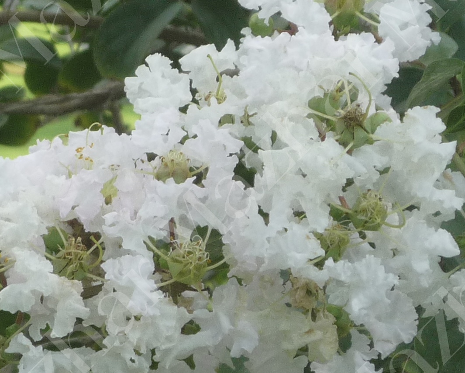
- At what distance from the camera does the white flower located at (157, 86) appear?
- ~24.1 centimetres.
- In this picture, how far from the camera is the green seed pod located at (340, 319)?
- ~22.1 centimetres.
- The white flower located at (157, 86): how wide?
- ~1.6 centimetres.
